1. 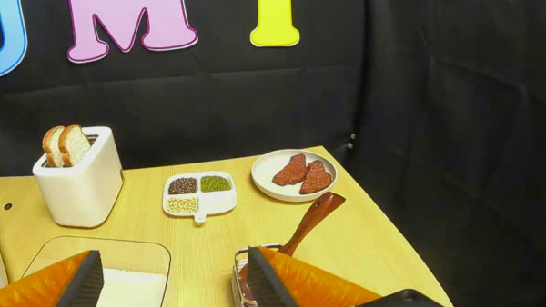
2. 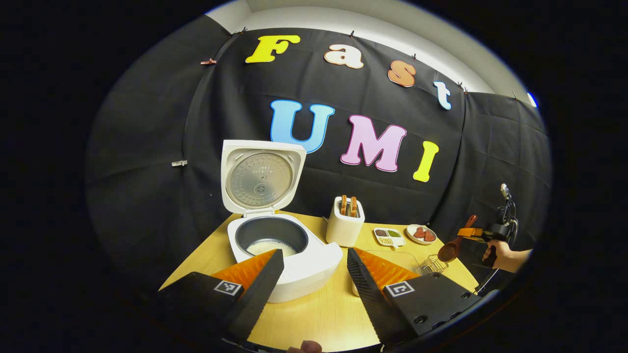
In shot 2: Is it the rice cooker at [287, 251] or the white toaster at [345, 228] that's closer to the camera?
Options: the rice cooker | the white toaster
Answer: the rice cooker
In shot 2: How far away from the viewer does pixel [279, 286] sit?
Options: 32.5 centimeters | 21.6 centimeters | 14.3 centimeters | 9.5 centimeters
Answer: 21.6 centimeters
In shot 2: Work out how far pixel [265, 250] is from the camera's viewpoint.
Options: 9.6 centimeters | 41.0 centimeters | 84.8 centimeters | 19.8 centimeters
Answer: 41.0 centimeters
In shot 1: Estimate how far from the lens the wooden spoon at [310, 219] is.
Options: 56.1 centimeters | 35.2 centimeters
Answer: 35.2 centimeters
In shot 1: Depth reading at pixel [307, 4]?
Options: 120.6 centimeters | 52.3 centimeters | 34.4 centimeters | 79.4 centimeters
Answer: 79.4 centimeters
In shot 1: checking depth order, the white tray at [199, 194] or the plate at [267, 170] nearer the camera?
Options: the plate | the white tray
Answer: the white tray
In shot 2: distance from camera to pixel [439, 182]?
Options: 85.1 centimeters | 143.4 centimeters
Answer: 85.1 centimeters
